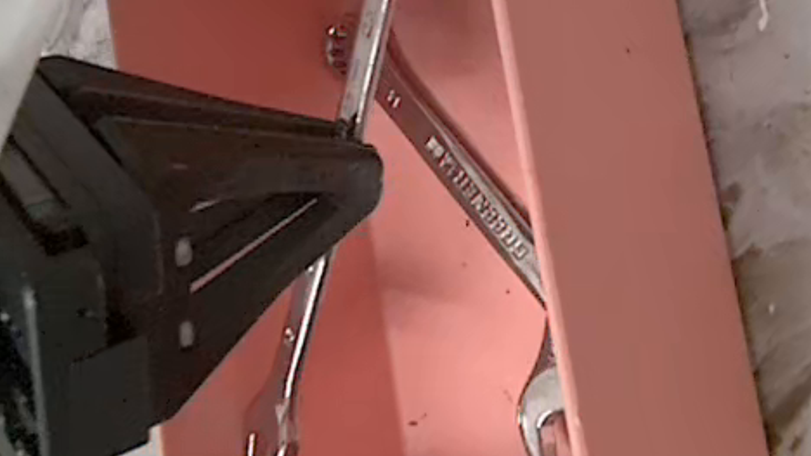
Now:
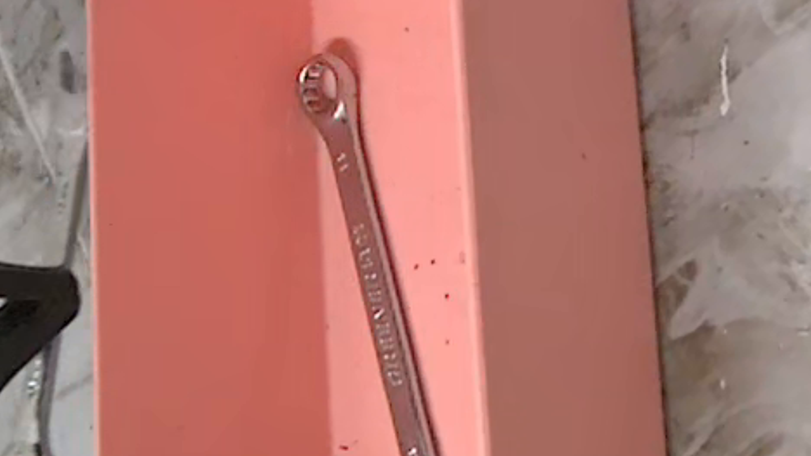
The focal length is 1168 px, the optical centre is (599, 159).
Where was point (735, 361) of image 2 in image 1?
[784, 284]
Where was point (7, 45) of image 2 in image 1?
hidden
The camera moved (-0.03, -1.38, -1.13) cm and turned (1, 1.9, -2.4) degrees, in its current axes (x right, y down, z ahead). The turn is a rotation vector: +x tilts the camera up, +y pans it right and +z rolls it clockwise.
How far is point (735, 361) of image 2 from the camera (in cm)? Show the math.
In image 1: (784, 284)
Lens distortion: small, but non-square pixels can throw off triangulation
Estimated depth ≈ 31.5 cm
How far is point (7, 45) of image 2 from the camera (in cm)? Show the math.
In image 1: hidden, so can't triangulate
Estimated depth ≈ 56.5 cm
